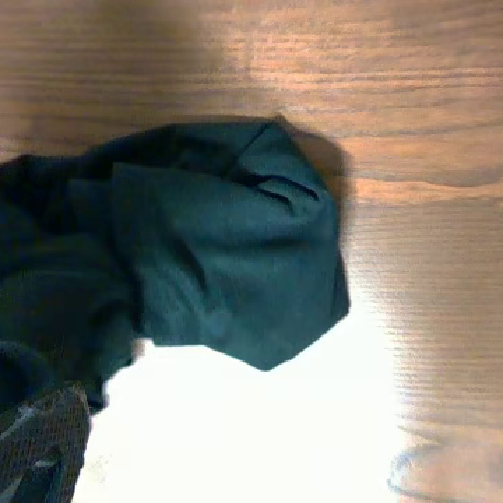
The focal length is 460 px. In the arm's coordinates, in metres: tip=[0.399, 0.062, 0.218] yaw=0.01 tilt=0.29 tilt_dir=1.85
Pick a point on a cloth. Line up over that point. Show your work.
Cloth: at (159, 238)
Where the gripper would land: (332, 254)
Error right in the image ≈ -0.115 m
Error up in the image ≈ 0.010 m
Image right, in the arm's axes = (cos(yaw), sin(yaw)) = (cos(0.01), sin(0.01)) = (1.000, 0.010)
Image up, in the arm's axes = (-sin(yaw), cos(yaw)) = (-0.010, 1.000)
Move = error right * image right + error up * image up = -0.115 * (1.000, 0.010) + 0.010 * (-0.010, 1.000) = (-0.115, 0.009) m
Target = tip + move = (0.399, 0.062) + (-0.115, 0.009) = (0.284, 0.071) m
Length of the move = sqrt((-0.115)^2 + 0.009^2) = 0.115 m
Lined up already (within 0.02 m)? 0.115 >= 0.02, so no
